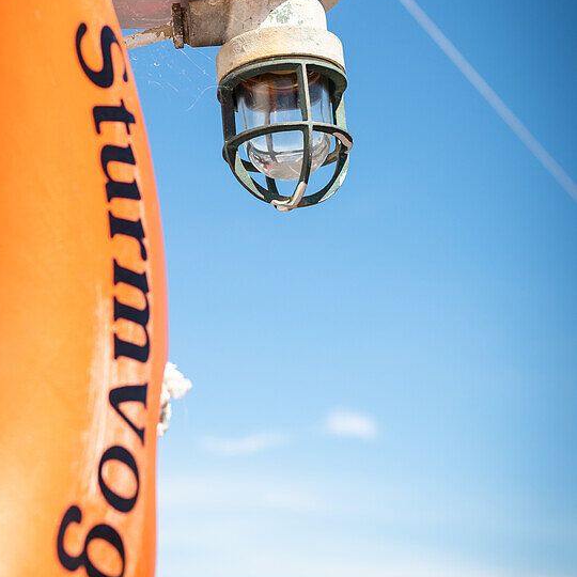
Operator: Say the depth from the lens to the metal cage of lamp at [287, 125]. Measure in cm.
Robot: 160.5 cm
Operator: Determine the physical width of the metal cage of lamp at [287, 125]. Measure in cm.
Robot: 12.4 cm
